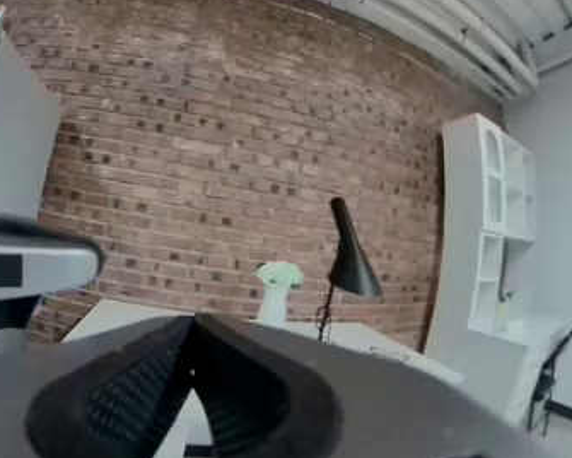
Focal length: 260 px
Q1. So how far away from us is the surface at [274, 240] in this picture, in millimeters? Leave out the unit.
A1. 1181

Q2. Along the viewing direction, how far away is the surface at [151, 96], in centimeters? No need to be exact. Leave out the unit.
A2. 91

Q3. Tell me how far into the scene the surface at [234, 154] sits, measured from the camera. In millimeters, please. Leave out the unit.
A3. 1085

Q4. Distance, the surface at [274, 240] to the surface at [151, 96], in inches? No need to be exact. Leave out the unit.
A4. 33

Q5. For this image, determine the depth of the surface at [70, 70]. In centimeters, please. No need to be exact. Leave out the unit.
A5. 74

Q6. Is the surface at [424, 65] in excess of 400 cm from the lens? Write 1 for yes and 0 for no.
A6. 0

